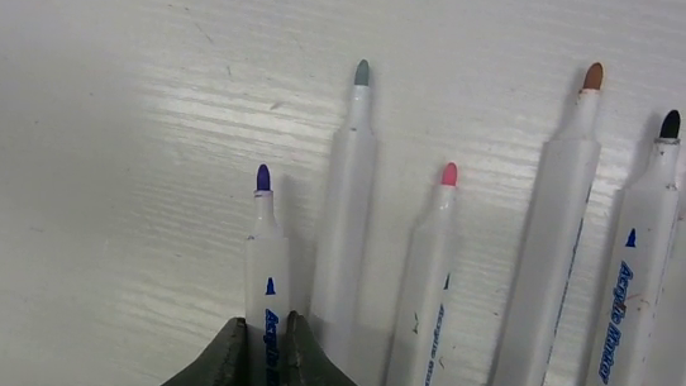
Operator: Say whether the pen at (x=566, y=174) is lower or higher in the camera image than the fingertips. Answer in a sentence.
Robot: The pen at (x=566, y=174) is higher in the camera image.
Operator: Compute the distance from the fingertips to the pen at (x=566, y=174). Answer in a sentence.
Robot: The gap from the gripper tips to the pen at (x=566, y=174) is around 9.2 centimeters.
